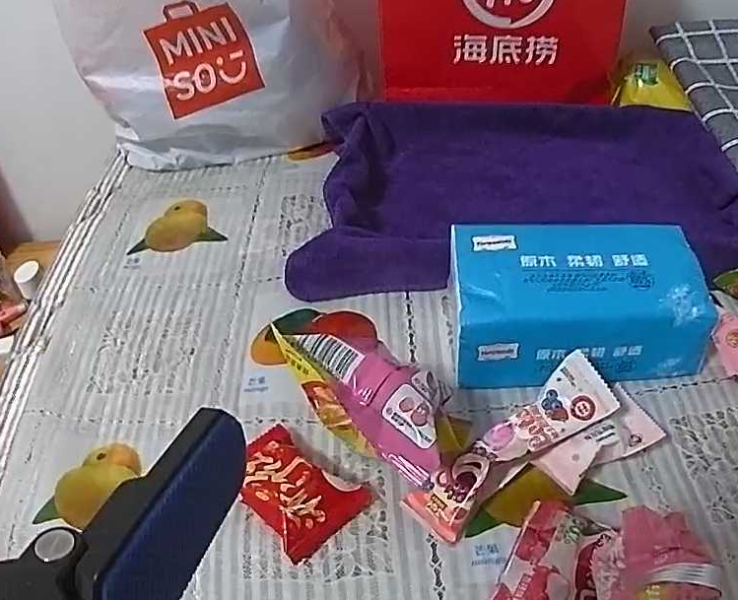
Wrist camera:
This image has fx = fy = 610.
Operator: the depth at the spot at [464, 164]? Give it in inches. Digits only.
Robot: 20.5
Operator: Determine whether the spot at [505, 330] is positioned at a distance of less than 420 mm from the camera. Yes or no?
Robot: yes
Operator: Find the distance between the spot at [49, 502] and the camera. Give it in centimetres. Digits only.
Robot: 31.2
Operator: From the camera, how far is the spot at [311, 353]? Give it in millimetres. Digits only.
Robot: 295
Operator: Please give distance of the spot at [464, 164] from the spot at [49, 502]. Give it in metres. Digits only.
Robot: 0.424
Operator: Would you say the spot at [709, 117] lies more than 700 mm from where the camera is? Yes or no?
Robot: no
